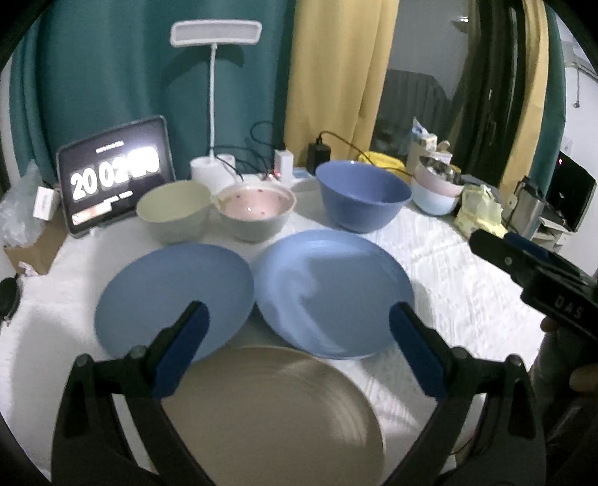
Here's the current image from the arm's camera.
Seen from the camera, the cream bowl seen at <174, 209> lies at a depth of 0.352 m.
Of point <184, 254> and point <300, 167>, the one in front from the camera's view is point <184, 254>.
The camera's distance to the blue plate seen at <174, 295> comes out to 0.244 m.
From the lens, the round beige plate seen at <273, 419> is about 0.155 m away.
